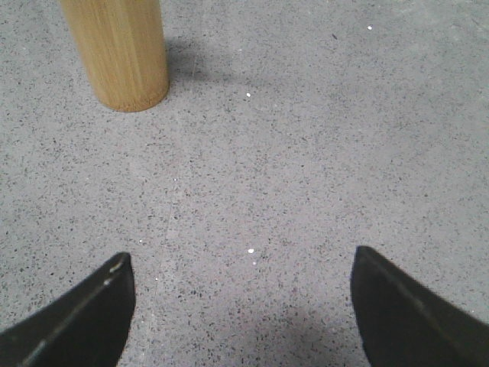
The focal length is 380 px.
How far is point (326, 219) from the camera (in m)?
0.334
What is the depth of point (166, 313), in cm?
28.1
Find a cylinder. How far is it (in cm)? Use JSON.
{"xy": [118, 34], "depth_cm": 29.9}
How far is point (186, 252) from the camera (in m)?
0.308
